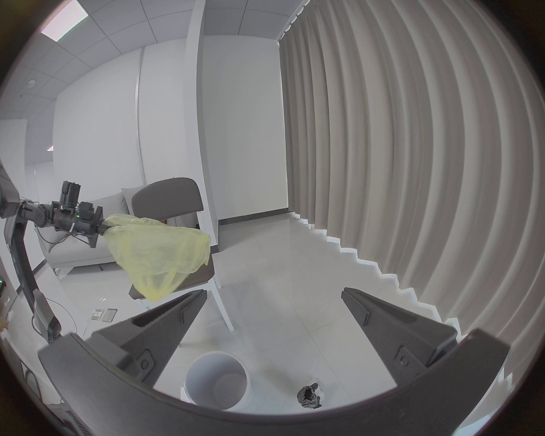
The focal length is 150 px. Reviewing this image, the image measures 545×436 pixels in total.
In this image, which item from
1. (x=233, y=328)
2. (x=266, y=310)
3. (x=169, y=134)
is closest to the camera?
(x=233, y=328)

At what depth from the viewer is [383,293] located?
0.809 metres

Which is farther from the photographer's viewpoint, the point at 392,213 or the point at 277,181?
the point at 277,181

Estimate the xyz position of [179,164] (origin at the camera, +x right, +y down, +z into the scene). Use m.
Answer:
(-1.192, -0.695, 1.643)

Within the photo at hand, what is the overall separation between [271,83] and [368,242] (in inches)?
95.38

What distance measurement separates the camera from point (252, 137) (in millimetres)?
1904

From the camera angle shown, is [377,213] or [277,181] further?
[277,181]

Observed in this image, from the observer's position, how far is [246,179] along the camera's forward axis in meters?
2.066

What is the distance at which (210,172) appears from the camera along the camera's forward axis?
73.50 inches

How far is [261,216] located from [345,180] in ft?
4.558

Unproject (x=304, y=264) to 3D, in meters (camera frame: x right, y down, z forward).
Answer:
(0.279, 0.397, 1.246)

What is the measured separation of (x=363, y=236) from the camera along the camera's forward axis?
3.634 ft

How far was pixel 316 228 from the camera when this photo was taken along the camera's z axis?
176.8cm

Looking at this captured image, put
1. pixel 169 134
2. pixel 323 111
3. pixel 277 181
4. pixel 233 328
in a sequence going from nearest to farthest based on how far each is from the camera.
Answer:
pixel 233 328
pixel 323 111
pixel 169 134
pixel 277 181

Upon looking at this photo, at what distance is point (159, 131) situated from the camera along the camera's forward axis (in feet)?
4.705

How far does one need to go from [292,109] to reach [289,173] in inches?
36.53

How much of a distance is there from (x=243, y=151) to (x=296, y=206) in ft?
3.653

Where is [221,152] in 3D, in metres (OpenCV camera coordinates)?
(-0.691, -0.889, 1.831)

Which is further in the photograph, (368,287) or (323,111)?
(323,111)

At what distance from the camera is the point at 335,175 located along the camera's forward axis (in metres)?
1.314

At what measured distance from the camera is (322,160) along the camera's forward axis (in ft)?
4.748

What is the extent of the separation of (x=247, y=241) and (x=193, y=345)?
1198 millimetres

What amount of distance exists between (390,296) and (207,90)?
288.5cm
